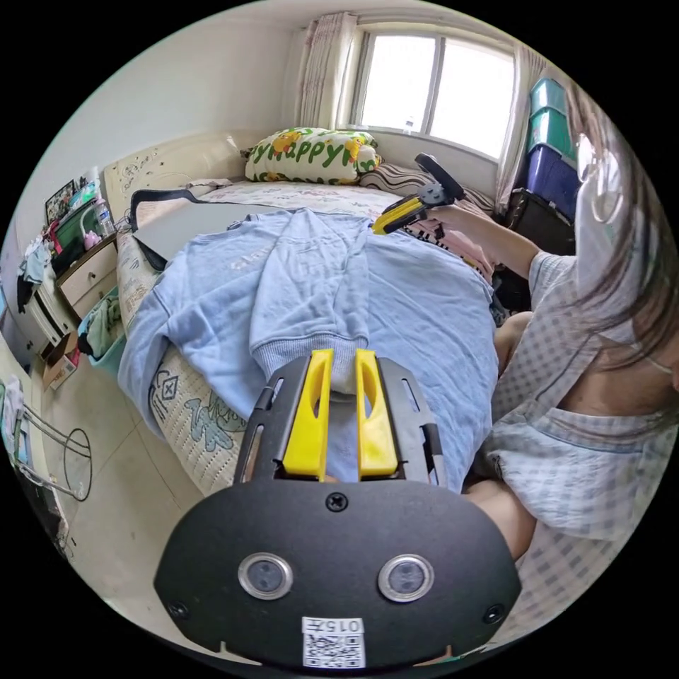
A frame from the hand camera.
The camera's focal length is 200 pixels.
(1) Work out which of the light blue long sleeve at (424, 304) and the spot at pixel (279, 245) is closer to the camera.
Solution: light blue long sleeve at (424, 304)
(2) So how much further back is the spot at pixel (367, 223) than the spot at pixel (458, 286), then in centimeters? Just the number.
Solution: 17.0
(3) In terms of depth, which comes first from the camera: the spot at pixel (403, 286) or the spot at pixel (259, 383)?
Solution: spot at pixel (259, 383)
(4) Tell me the distance from the viewpoint to the spot at pixel (324, 189). Measure in centimeters. Just the number.
Solution: 110.8
(5) Estimate depth: the spot at pixel (429, 265). Measure in centimeters. Just the number.
Solution: 43.6
